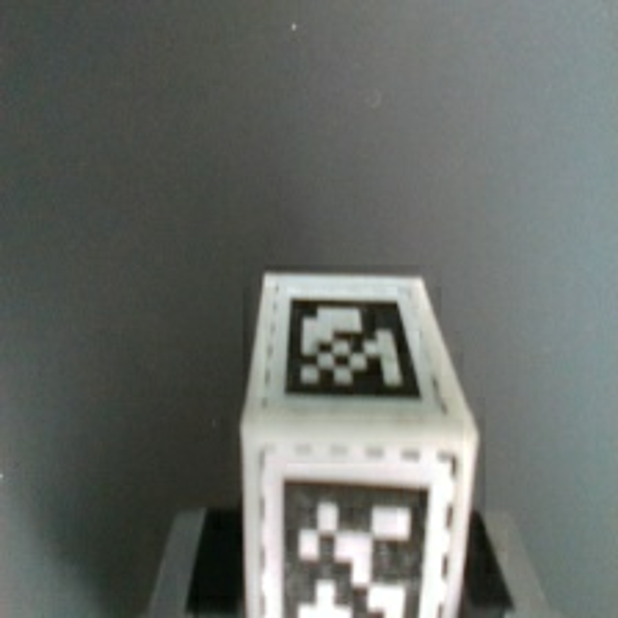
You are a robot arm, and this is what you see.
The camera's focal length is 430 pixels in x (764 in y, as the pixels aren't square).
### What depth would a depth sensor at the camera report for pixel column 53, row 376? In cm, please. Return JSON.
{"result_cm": 15}

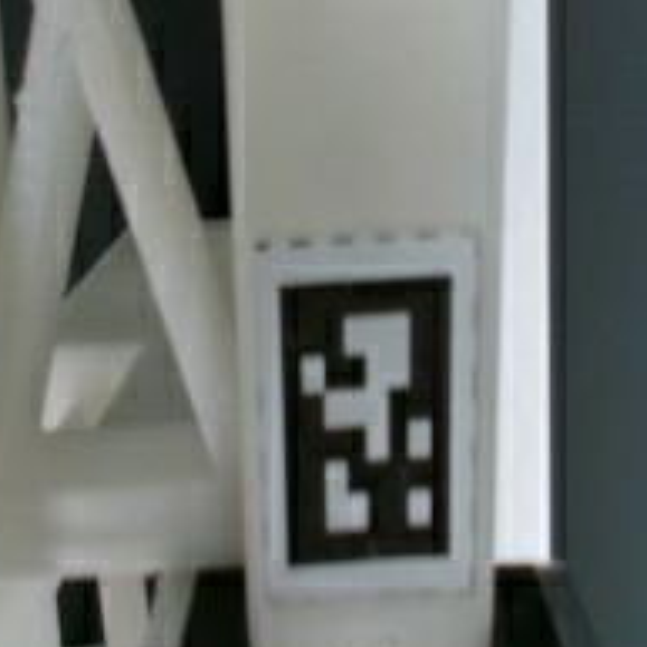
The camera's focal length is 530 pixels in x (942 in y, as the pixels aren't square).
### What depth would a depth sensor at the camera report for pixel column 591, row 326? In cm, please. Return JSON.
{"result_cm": 20}

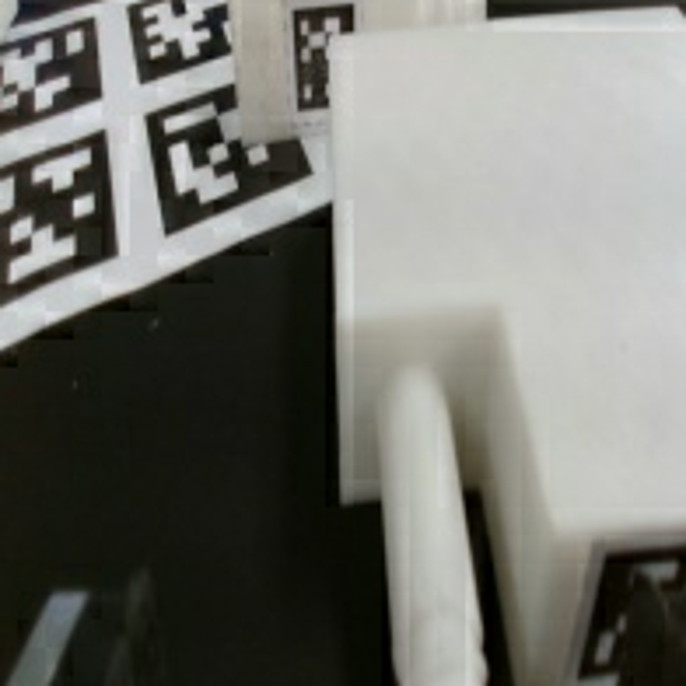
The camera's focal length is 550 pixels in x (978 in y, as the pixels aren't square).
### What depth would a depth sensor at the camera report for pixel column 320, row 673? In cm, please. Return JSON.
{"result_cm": 10}

